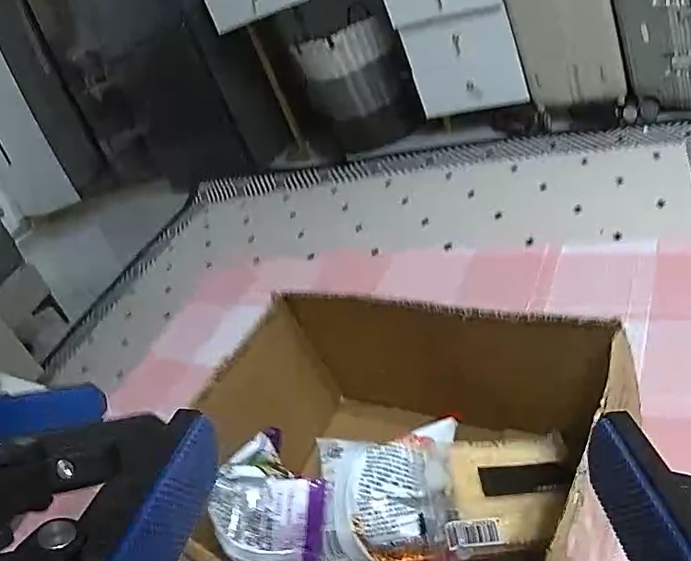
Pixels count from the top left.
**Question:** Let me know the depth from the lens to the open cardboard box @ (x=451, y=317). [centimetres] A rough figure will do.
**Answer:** 29 centimetres

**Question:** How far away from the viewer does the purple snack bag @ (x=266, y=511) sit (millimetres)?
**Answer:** 279 millimetres

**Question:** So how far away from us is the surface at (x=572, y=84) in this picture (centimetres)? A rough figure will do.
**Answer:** 193 centimetres

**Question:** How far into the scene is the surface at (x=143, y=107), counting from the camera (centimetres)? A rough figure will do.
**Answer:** 269 centimetres

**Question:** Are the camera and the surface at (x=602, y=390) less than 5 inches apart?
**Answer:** no

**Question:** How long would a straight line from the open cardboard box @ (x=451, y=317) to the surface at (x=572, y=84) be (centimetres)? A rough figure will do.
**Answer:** 197 centimetres

